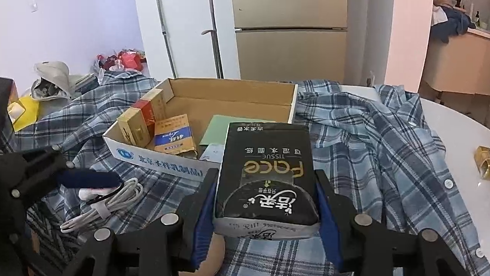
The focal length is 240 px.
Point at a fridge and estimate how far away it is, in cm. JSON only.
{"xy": [286, 17], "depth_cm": 99.3}
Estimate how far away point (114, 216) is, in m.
0.206
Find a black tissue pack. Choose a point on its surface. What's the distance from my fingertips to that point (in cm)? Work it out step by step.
Where the fingertips would meet: pixel (265, 179), depth ≈ 12.9 cm
Black tissue pack: pixel (265, 197), depth ≈ 9.8 cm
Forward = object depth - fingertip depth = 9.8 - 12.9 = -3.1 cm
Right of the fingertips ≈ 0.0 cm
Down from the fingertips ≈ 0.0 cm
Total distance = sqrt(forward^2 + right^2 + down^2) = sqrt((-3.1)^2 + 0.0^2 + 0.0^2) = 3.1 cm
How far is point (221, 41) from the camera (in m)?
1.619
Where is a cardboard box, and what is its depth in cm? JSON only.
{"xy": [173, 137], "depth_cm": 29.8}
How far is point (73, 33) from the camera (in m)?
2.037
